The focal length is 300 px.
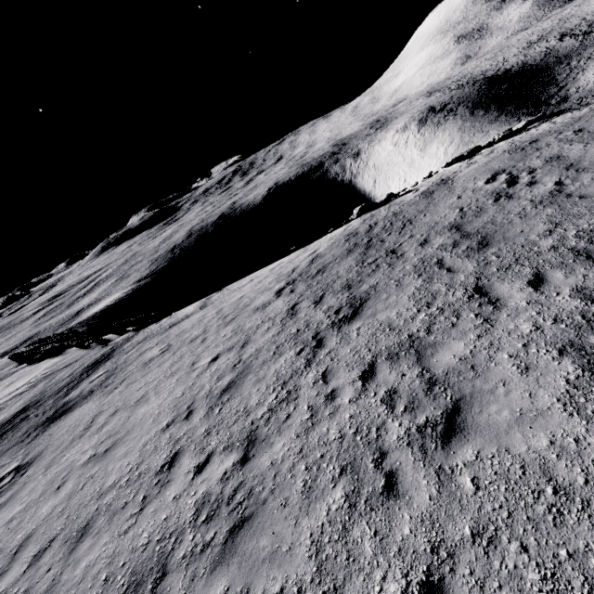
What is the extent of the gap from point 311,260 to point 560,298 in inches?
369

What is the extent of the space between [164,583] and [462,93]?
95.6m

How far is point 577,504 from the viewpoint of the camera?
11.1ft

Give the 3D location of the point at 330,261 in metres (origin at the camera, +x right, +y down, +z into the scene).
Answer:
(1.44, -1.52, 12.64)

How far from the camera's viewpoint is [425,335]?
21.6 feet

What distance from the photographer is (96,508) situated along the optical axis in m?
6.91

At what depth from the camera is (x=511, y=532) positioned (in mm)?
3438

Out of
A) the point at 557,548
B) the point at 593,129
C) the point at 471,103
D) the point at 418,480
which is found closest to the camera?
the point at 557,548

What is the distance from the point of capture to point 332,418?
5.91 metres

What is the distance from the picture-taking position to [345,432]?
18.1 ft

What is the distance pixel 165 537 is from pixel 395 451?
4487 mm

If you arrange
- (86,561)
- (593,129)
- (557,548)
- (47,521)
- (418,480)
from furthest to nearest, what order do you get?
1. (593,129)
2. (47,521)
3. (86,561)
4. (418,480)
5. (557,548)

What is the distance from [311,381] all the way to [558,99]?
7458 centimetres

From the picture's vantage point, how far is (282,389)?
24.0 feet

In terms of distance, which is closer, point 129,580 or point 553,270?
point 129,580

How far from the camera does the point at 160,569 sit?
197 inches

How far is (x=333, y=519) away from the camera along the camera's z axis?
4.41m

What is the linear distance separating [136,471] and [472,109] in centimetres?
8301

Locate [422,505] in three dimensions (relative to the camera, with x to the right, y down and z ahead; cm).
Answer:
(171, 284, 404)

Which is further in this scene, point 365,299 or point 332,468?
point 365,299

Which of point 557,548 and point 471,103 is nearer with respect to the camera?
point 557,548

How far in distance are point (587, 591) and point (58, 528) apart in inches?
381

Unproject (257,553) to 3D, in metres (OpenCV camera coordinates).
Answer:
(-0.60, 3.90, 4.51)
